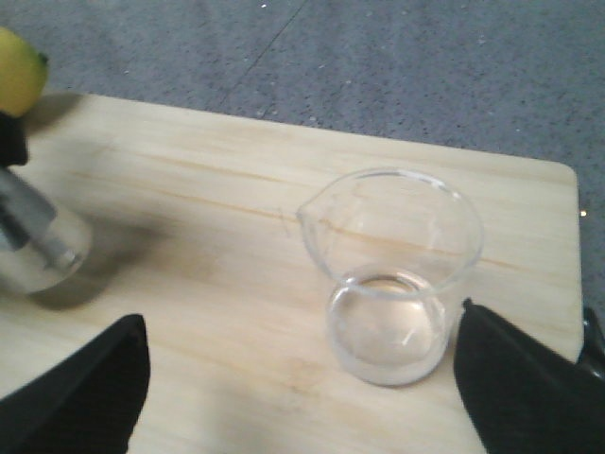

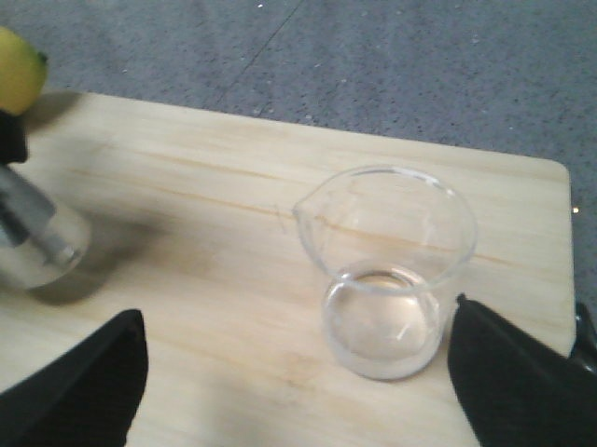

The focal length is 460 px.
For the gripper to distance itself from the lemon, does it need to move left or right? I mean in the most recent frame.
Right.

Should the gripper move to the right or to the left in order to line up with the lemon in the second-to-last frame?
Left.

